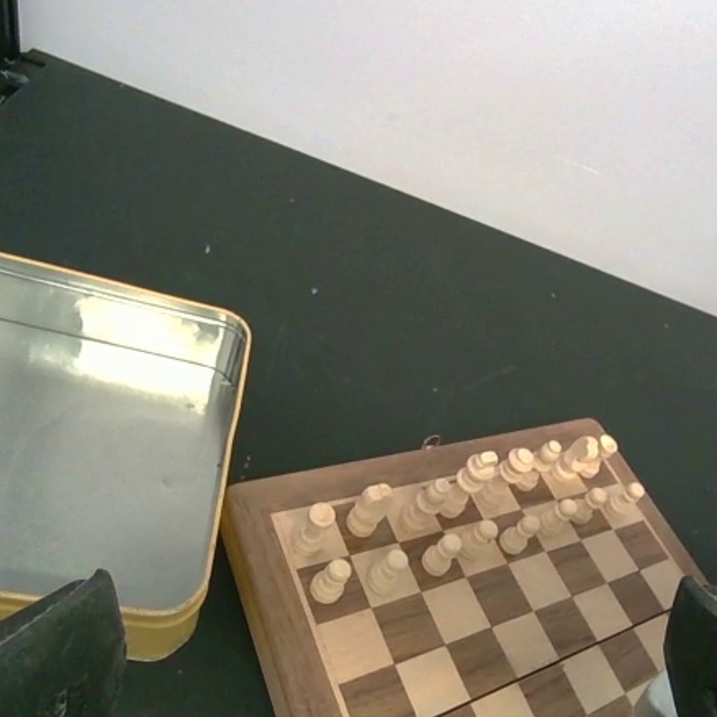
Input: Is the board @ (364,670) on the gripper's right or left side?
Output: Left for the board @ (364,670).
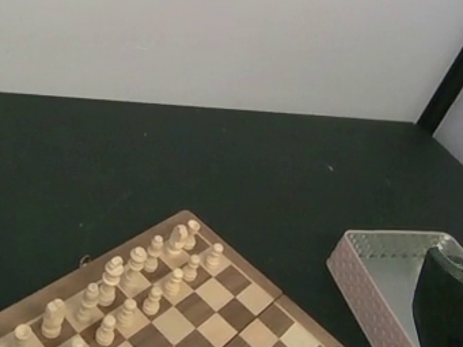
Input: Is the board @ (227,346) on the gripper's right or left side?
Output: Right for the board @ (227,346).
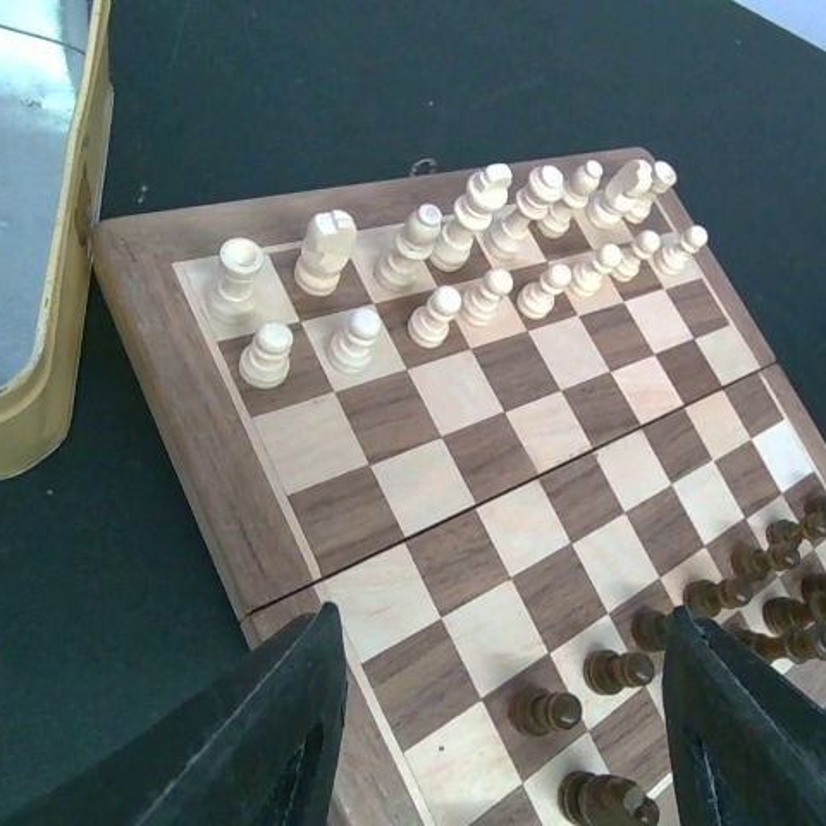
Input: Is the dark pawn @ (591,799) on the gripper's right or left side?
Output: Right for the dark pawn @ (591,799).
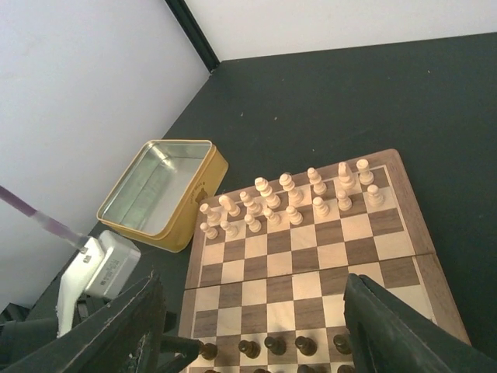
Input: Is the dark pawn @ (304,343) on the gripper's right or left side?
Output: Right for the dark pawn @ (304,343).
